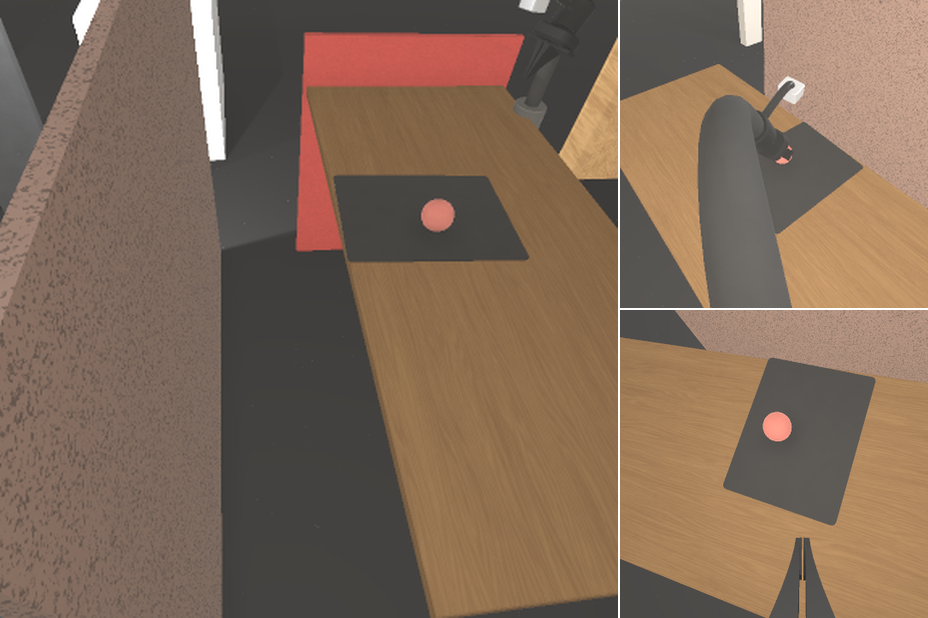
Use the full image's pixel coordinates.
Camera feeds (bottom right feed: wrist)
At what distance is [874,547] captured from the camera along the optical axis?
0.995 ft

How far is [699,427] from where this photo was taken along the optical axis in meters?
0.47

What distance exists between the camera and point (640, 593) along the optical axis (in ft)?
3.98

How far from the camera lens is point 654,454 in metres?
0.50

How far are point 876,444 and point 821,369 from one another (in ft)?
0.79

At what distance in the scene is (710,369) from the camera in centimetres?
49.6

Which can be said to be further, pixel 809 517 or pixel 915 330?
pixel 915 330

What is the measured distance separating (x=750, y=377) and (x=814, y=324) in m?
0.41

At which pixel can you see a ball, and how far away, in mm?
(777, 426), 339 mm

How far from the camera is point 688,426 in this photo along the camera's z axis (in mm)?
483

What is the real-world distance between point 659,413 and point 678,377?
4.74 inches

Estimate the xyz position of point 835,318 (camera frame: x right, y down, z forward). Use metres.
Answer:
(0.233, -0.540, 0.556)

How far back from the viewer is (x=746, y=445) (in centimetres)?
42.3

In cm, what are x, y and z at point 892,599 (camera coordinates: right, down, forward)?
(24.5, 28.1, 28.0)

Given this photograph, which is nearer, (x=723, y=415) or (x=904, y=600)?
(x=904, y=600)

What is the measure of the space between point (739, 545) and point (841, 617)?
270 mm

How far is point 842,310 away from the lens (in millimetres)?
524
